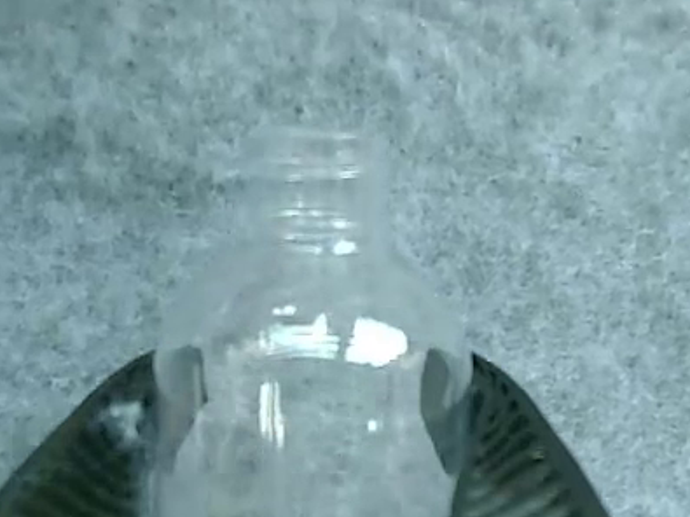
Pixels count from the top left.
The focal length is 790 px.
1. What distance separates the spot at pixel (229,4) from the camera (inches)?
About 5.8in.
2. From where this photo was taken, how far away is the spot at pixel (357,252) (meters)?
About 0.148m.
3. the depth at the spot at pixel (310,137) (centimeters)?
About 15.2cm.
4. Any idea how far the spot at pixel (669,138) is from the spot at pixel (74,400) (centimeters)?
About 13.3cm.
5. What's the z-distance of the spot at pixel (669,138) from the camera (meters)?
About 0.170m.
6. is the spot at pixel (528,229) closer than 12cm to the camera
No.
